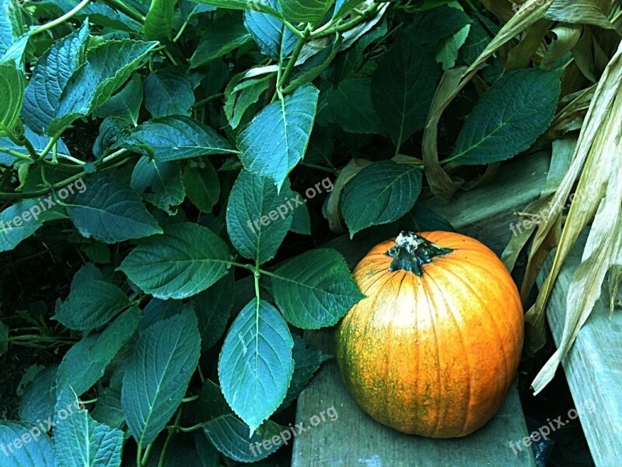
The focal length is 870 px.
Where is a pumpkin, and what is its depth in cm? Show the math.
Pixel: (432, 335)
Endpoints: (421, 434), (442, 232)
Span in the image = sqrt((442 - 421)^2 + (434 - 232)^2) = 203 px
True span ≈ 21.0 cm
Depth = focal length * true span / span in the image = 870 * 21.0 / 203 = 90.0 cm
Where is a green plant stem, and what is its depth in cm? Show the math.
Pixel: (292, 61)
Endpoints: (279, 96), (308, 28)
Span in the image = sqrt((308 - 279)^2 + (96 - 28)^2) = 74 px
True span ≈ 7.3 cm
Depth = focal length * true span / span in the image = 870 * 7.3 / 74 = 85.8 cm
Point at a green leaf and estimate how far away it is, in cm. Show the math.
Pixel: (158, 374)
Endpoints: (135, 438), (183, 312)
Span in the image = sqrt((183 - 135)^2 + (438 - 312)^2) = 135 px
True span ≈ 14.9 cm
Depth = focal length * true span / span in the image = 870 * 14.9 / 135 = 96.0 cm
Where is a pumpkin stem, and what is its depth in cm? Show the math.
Pixel: (414, 253)
Endpoints: (387, 255), (452, 250)
Span in the image = sqrt((452 - 387)^2 + (255 - 250)^2) = 65 px
True span ≈ 7.0 cm
Depth = focal length * true span / span in the image = 870 * 7.0 / 65 = 93.7 cm
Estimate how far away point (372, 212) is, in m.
0.960
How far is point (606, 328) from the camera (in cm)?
84.0
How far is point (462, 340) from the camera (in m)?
0.886
